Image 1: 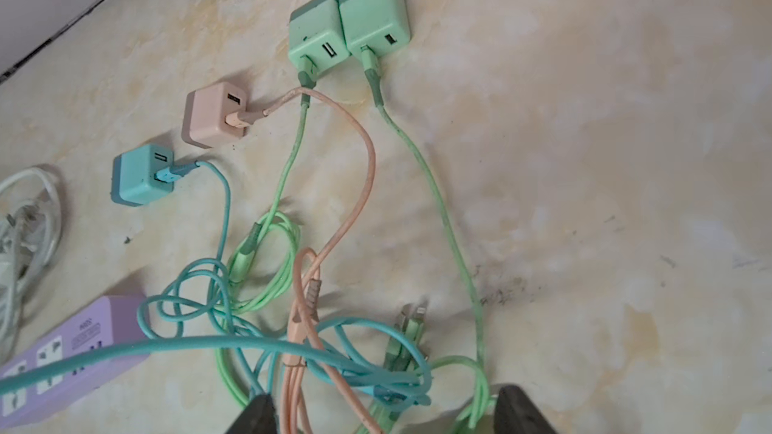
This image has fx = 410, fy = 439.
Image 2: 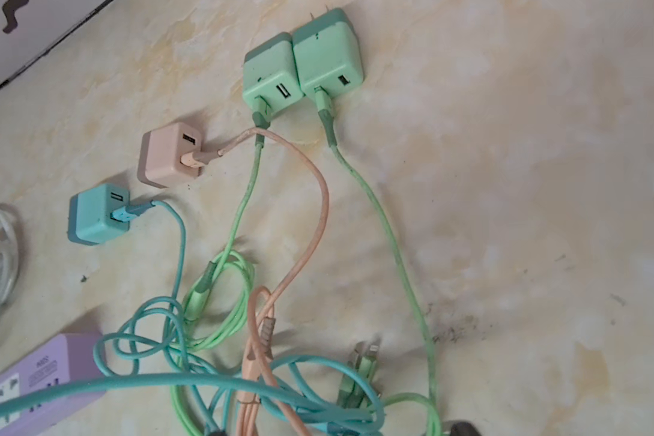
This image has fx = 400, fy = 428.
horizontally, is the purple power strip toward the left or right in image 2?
left
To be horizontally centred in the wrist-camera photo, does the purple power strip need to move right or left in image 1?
right
